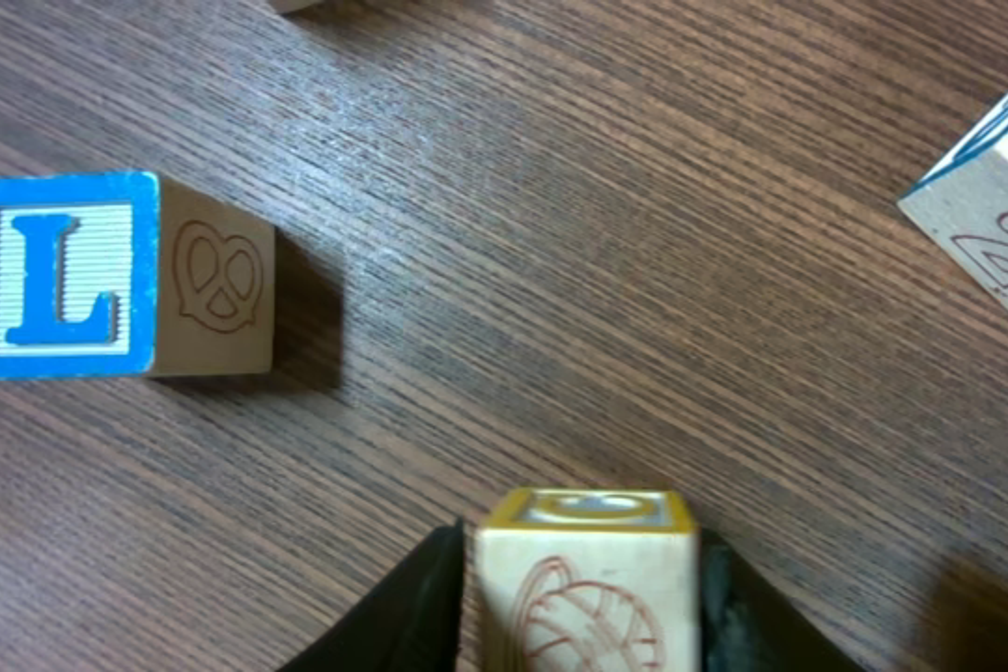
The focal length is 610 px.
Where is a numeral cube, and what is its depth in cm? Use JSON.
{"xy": [585, 551], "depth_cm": 7.7}
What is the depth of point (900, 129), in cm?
11.0
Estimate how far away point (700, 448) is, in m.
0.110
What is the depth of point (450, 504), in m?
0.112
